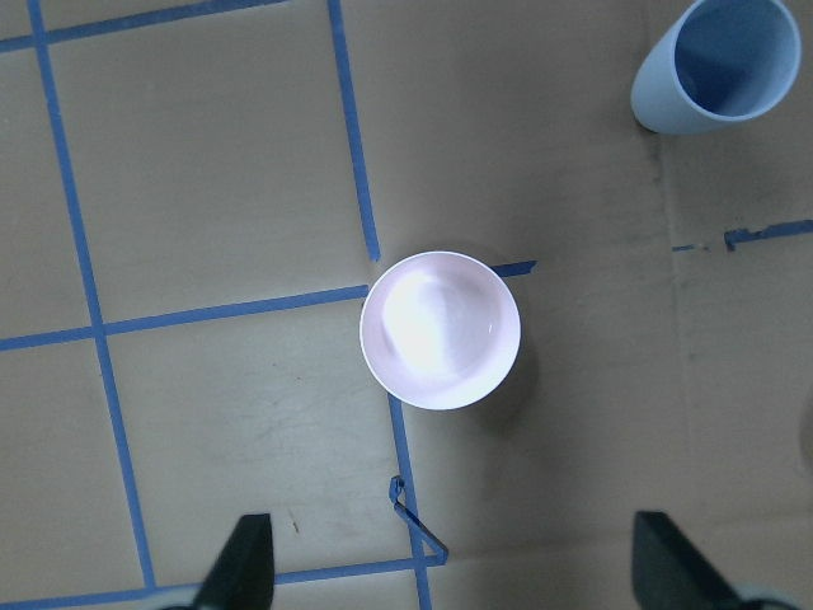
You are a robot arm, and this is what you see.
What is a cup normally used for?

A cup is normally used for holding drinks.

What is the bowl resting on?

A flat surface marked with blue tape

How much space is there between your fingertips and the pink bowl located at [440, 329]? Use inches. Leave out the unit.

12.6

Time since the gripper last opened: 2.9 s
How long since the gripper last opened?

2.9 seconds

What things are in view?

A bowl, a cup, blue tape and gripper fingers

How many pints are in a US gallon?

There are 8 pints in a US gallon.

